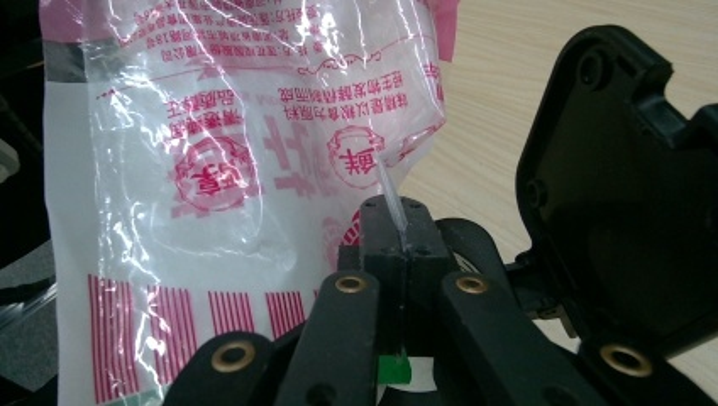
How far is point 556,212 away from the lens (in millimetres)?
117

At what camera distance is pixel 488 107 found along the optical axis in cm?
30.5

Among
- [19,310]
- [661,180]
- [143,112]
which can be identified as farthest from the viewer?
[19,310]

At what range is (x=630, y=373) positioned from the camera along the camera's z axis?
0.176 ft

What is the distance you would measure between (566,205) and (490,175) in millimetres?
157

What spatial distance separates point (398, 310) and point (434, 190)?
0.195 m

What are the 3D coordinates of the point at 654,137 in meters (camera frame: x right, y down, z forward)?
(0.059, -0.013, 0.073)

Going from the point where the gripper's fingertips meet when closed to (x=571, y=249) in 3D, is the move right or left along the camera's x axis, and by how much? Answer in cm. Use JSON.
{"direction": "right", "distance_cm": 5.6}

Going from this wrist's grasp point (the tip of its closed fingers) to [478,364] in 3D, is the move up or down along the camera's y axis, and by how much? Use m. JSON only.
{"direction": "down", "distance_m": 0.018}

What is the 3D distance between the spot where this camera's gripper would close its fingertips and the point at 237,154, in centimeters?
5.6

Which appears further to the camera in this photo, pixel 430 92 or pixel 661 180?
pixel 430 92

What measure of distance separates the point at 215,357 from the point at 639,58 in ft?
0.319

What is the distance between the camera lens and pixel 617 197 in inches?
3.46

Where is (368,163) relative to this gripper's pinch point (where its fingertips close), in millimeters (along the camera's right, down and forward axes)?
(-5, -22, 35)

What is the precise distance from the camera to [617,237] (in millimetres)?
90

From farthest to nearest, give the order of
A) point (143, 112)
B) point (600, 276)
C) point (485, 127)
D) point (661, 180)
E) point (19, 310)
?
point (19, 310)
point (485, 127)
point (143, 112)
point (600, 276)
point (661, 180)

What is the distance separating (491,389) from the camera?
5.1 cm

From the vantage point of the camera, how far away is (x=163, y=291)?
108 mm

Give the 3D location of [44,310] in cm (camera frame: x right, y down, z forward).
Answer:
(-98.4, 33.9, 114.7)

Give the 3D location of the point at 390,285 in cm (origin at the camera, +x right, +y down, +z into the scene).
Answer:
(0.7, 1.8, 8.1)

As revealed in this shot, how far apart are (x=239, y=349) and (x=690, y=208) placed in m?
0.085

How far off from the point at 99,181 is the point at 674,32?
1.366ft

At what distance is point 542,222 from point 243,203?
0.333ft

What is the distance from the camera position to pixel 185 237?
116 millimetres

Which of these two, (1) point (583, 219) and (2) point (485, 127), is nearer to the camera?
(1) point (583, 219)

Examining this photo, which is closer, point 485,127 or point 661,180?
point 661,180

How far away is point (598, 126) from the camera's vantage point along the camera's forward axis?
9.1 cm
